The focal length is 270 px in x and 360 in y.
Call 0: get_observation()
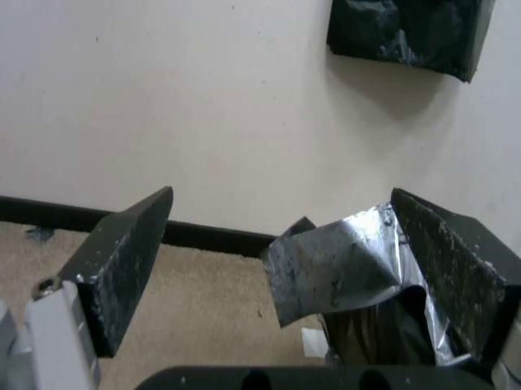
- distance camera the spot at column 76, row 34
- 54.4 cm.
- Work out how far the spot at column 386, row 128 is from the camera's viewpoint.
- 59.2 cm.
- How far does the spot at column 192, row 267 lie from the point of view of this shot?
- 63.2 cm.
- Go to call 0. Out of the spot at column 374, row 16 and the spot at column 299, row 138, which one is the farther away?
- The spot at column 299, row 138.
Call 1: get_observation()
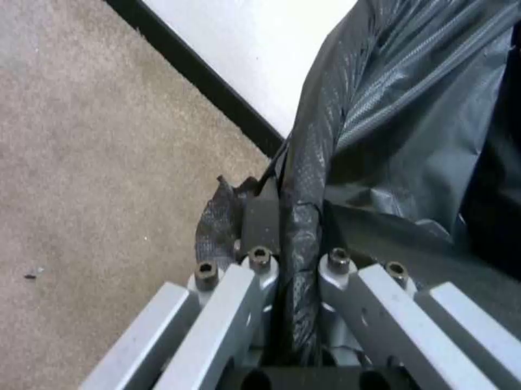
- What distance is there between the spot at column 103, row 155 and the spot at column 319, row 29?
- 39.5 cm.
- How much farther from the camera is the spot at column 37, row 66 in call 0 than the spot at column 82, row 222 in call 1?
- 19.6 cm.
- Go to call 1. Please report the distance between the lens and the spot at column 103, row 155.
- 41.9 cm.
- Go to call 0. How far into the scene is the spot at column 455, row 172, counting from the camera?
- 62.7 cm.
